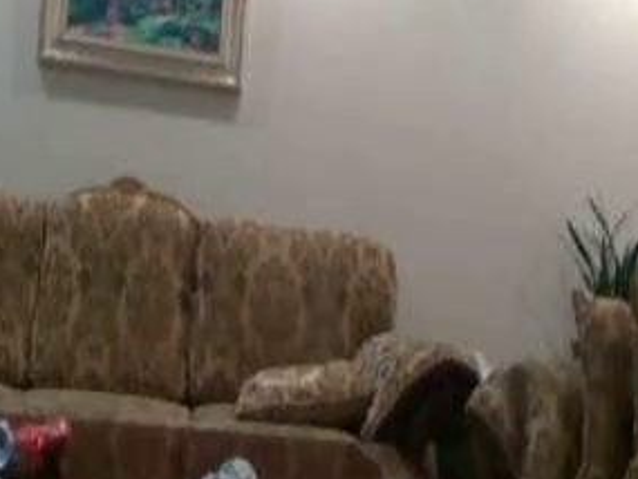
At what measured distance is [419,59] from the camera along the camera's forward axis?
313.8cm

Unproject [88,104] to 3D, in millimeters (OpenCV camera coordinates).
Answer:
(-917, -403, 2903)

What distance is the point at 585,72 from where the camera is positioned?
10.680 ft

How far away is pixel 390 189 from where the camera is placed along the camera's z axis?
309.4cm

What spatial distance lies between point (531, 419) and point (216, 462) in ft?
3.01

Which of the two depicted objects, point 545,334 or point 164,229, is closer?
point 164,229

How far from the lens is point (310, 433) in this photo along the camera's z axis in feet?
6.77

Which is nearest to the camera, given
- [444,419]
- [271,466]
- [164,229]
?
[271,466]

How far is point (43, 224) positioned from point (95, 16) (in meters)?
0.71

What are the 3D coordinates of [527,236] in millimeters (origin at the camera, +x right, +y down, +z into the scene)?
(910, -10, 3181)

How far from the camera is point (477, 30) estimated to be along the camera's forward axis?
318.4 cm

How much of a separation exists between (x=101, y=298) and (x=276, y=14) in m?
1.15

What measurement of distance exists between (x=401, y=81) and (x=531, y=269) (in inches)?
32.93

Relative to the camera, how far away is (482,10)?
3.19 meters

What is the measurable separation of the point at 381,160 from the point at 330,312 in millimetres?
658

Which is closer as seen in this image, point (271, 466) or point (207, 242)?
point (271, 466)

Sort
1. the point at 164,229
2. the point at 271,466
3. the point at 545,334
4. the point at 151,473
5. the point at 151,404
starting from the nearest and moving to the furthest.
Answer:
the point at 151,473
the point at 271,466
the point at 151,404
the point at 164,229
the point at 545,334

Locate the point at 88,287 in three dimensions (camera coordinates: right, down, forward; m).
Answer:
(-0.817, 0.128, 2.559)

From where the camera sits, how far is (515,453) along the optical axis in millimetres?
1866

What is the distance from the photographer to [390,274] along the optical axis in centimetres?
275.9

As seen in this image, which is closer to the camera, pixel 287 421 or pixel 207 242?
pixel 287 421

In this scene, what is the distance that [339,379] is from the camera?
2.24 m

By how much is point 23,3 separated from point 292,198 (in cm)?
120.2
